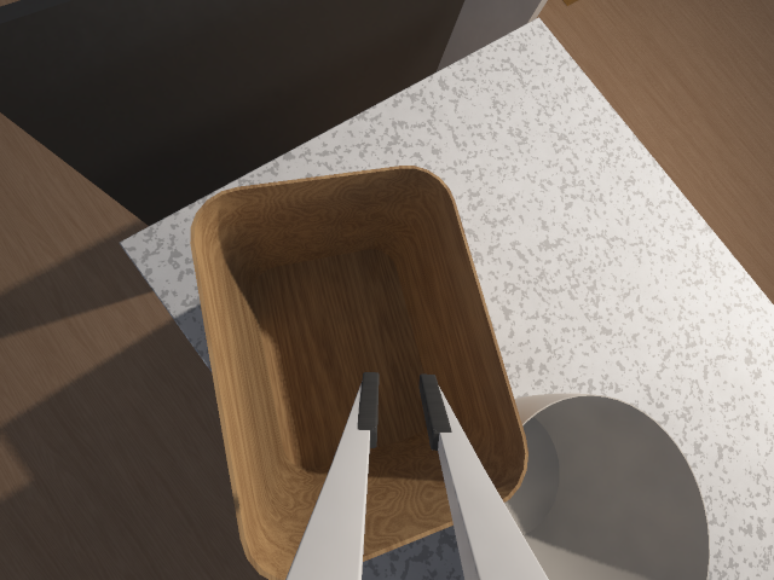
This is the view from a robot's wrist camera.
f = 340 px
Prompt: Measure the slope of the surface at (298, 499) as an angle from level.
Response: ~90°

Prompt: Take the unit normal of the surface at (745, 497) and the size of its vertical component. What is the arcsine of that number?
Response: ~90°

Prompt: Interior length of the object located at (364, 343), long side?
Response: ~11.5 inches

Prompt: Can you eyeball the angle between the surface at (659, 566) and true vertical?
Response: ~6°

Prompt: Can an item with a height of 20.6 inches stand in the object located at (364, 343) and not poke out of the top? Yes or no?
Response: no

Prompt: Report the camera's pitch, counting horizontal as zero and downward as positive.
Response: ~74°

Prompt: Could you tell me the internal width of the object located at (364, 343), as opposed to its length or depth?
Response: ~8.7 inches

